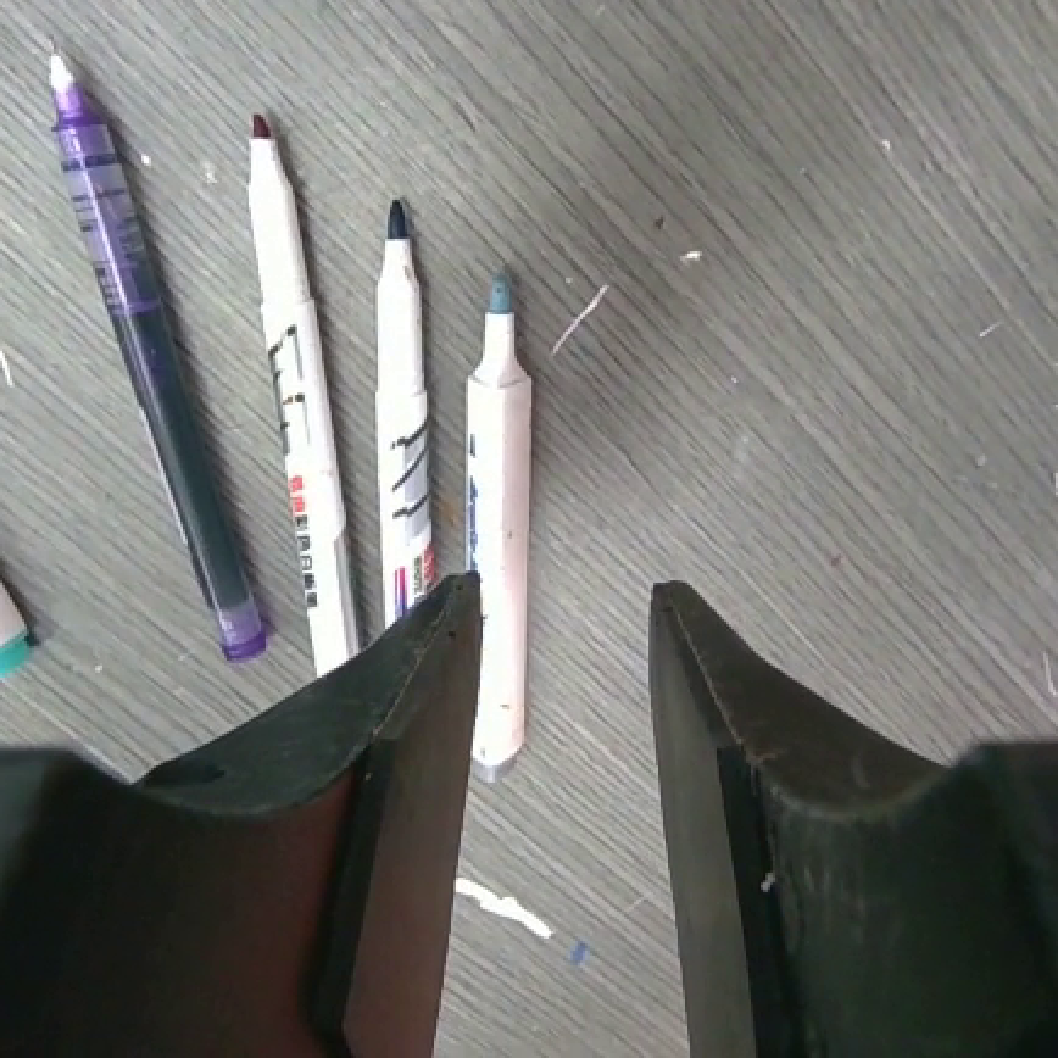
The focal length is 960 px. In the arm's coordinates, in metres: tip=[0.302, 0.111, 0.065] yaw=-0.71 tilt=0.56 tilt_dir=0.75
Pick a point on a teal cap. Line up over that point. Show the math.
Teal cap: at (8, 656)
Where the gripper would land: (549, 485)
Gap right in the image ~ -0.116 m
Gap up in the image ~ -0.035 m
Image right, in the arm's axes = (cos(yaw), sin(yaw)) = (cos(-0.71), sin(-0.71)) = (0.758, -0.652)
Image up, in the arm's axes = (-sin(yaw), cos(yaw)) = (0.652, 0.758)
Move = gap right * image right + gap up * image up = -0.116 * (0.758, -0.652) + (-0.035) * (0.652, 0.758) = (-0.111, 0.049) m
New position = tip + move = (0.302, 0.111) + (-0.111, 0.049) = (0.191, 0.160) m
Length of the move = sqrt((-0.111)**2 + 0.049**2) = 0.121 m
Lined up before moving (within 0.02 m)? 0.121 >= 0.02, so no
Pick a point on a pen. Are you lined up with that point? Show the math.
Pen: at (93, 174)
Where the gripper would land: (549, 485)
Gap right in the image ~ -0.081 m
Gap up in the image ~ 0.064 m
Image right, in the arm's axes = (cos(yaw), sin(yaw)) = (cos(-0.71), sin(-0.71)) = (0.758, -0.652)
Image up, in the arm's axes = (-sin(yaw), cos(yaw)) = (0.652, 0.758)
Move = gap right * image right + gap up * image up = -0.081 * (0.758, -0.652) + 0.064 * (0.652, 0.758) = (-0.020, 0.101) m
New position = tip + move = (0.302, 0.111) + (-0.020, 0.101) = (0.282, 0.212) m
Length of the move = sqrt((-0.020)**2 + 0.101**2) = 0.103 m
Lined up (within 0.02 m)? 0.103 >= 0.02, so no
